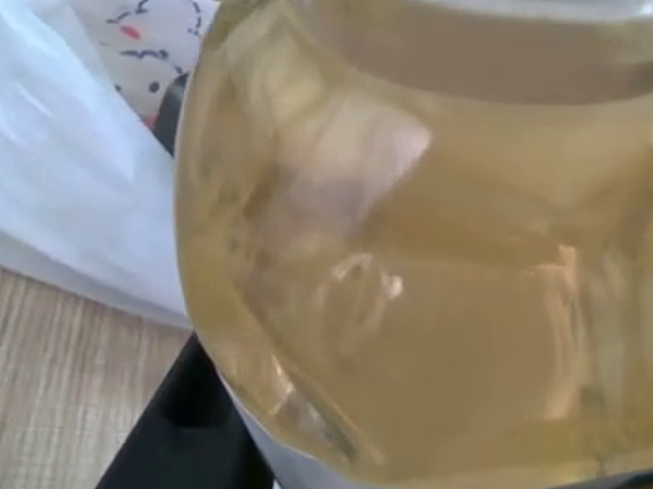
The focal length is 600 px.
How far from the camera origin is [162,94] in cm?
37.3

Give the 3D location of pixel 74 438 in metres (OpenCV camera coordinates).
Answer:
(-0.095, 0.074, 0.235)

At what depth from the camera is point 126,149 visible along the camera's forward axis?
23.7cm

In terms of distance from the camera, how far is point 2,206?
0.822 ft

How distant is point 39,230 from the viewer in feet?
0.829

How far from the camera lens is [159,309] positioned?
271 millimetres

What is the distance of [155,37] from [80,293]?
0.502 feet

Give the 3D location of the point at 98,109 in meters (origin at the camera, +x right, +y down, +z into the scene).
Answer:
(-0.082, -0.049, 0.232)

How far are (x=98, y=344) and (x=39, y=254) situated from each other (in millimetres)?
44

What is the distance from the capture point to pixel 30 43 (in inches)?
8.93

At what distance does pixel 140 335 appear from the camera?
0.276 m

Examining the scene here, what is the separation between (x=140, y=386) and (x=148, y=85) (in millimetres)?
185

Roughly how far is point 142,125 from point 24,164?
0.045 metres

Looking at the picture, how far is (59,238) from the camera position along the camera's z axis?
25.3 cm

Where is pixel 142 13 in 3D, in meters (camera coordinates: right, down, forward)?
(-0.096, -0.122, 0.336)

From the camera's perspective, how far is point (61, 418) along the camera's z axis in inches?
9.37
